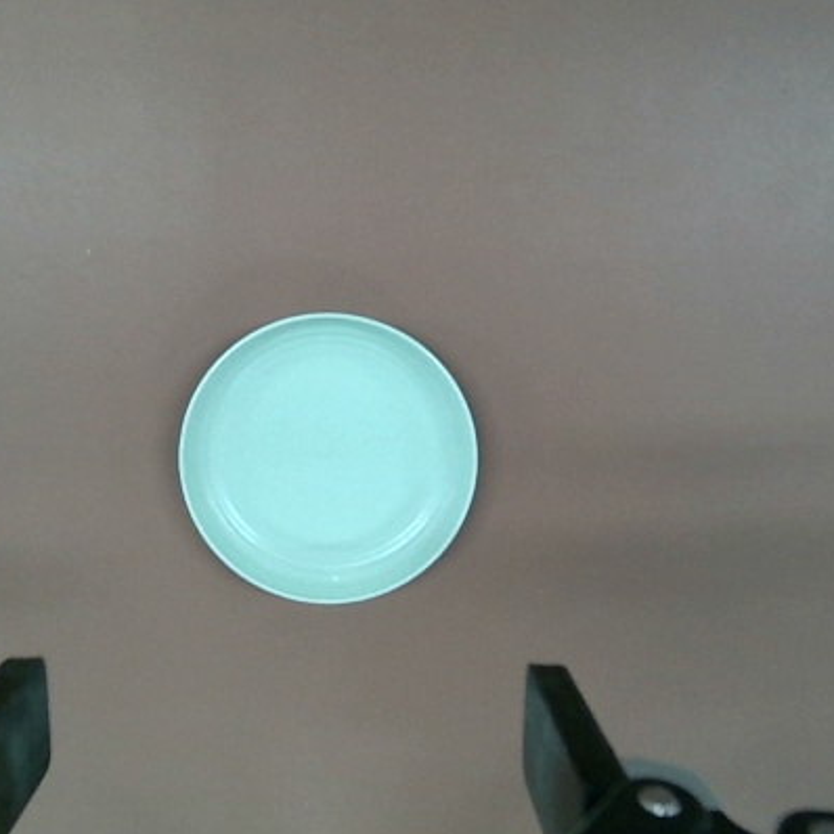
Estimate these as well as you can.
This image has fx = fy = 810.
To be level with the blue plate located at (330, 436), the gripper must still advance 39.4 centimeters.
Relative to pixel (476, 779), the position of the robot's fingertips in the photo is higher.
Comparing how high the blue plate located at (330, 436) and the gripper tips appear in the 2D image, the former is higher.
